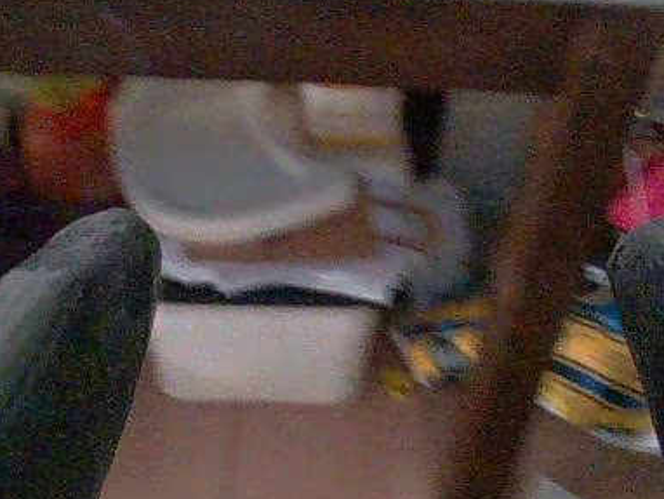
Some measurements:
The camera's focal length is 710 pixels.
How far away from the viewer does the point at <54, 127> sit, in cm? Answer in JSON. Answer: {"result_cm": 97.7}
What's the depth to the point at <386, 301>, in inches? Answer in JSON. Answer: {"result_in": 34.1}
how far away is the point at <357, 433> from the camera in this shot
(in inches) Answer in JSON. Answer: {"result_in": 39.1}
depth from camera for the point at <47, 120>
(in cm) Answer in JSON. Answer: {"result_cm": 97.3}
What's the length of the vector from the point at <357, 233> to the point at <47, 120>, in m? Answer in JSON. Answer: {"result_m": 0.470}
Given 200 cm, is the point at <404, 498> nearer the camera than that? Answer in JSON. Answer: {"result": true}
